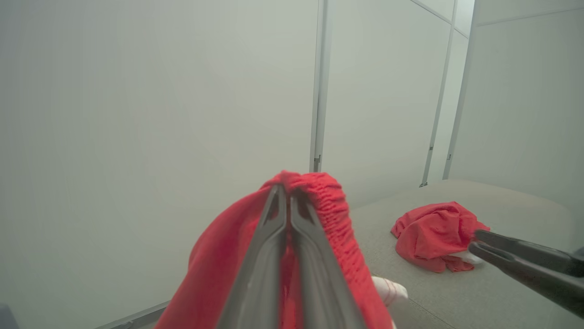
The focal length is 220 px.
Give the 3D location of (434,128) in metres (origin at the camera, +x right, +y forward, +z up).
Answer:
(0.964, 1.503, 0.310)

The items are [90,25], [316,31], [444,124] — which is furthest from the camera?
[444,124]

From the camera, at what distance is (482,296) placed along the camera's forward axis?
402mm

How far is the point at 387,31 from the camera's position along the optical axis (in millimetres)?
996

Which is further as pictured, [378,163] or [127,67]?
[378,163]

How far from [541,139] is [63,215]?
186.5cm

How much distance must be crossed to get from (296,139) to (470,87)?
45.57 inches

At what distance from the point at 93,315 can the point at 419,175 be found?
1794mm

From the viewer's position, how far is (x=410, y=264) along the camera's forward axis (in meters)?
0.493

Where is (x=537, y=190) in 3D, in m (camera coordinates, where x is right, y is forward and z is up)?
(1.230, 1.056, -0.085)

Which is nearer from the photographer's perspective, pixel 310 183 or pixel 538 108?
pixel 310 183

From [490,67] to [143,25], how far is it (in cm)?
160.3

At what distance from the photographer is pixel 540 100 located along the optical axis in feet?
3.317

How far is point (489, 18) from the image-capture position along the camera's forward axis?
1.141 meters

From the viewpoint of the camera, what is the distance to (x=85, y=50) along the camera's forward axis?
0.456 meters

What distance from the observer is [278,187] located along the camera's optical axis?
94 millimetres

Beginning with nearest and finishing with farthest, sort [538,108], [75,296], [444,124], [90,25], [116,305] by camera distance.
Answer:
[90,25] → [75,296] → [116,305] → [538,108] → [444,124]

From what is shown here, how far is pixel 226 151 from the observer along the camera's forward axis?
720 mm

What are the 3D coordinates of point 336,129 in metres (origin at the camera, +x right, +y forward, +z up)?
(0.191, 0.990, 0.197)

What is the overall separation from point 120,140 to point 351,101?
86.1cm

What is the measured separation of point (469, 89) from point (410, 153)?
19.24 inches

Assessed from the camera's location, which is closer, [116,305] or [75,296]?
[75,296]

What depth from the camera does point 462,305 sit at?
0.394m
